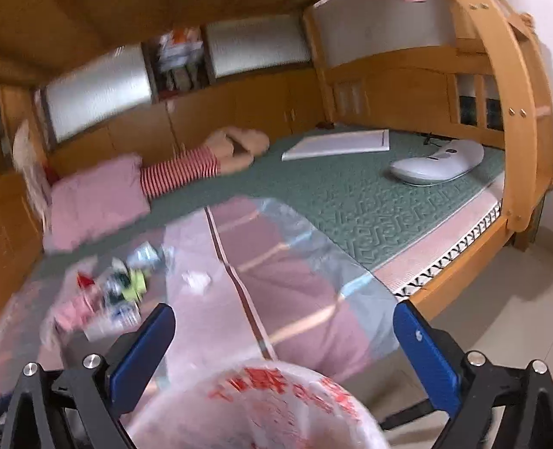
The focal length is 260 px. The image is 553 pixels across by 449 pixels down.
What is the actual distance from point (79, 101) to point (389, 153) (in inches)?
71.10

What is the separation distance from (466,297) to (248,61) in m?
1.77

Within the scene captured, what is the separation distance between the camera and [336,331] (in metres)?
0.34

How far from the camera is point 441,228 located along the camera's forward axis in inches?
18.82

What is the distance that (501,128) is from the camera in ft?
2.36

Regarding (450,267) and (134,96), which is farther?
(134,96)

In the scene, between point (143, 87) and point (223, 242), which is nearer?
point (223, 242)

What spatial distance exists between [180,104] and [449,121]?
1.47m

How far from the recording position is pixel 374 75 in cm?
123.0

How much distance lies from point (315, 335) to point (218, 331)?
0.15m

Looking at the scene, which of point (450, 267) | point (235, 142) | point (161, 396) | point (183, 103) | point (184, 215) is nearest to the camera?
point (161, 396)

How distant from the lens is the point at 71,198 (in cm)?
95.3

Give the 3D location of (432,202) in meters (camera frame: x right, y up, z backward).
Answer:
(0.381, 0.057, -0.567)

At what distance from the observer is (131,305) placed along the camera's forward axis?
446 mm

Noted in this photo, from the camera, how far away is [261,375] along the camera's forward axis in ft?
0.82

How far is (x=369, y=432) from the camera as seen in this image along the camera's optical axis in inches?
5.97

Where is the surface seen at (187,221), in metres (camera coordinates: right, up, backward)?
(-0.283, 0.009, -0.808)

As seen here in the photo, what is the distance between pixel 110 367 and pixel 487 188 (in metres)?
0.81

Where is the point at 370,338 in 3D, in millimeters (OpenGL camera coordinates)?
(137, -166, -343)

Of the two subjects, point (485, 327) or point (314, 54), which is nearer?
point (485, 327)

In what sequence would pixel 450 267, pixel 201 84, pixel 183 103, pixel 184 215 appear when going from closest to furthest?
pixel 450 267 → pixel 184 215 → pixel 183 103 → pixel 201 84

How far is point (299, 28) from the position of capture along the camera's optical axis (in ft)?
5.05

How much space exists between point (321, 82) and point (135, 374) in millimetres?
1970
